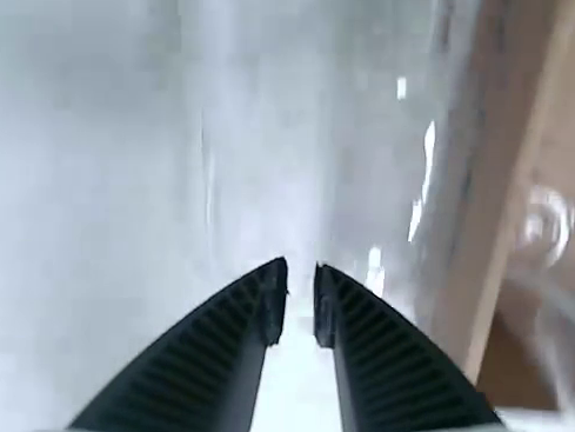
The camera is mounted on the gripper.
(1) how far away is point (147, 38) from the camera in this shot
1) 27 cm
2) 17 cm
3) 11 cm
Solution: 2
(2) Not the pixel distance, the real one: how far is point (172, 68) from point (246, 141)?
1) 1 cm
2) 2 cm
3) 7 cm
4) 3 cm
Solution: 4
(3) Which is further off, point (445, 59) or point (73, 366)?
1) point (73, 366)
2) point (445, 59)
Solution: 1
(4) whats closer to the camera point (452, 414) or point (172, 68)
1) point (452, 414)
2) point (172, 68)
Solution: 1
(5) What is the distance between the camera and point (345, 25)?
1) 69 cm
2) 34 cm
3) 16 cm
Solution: 3
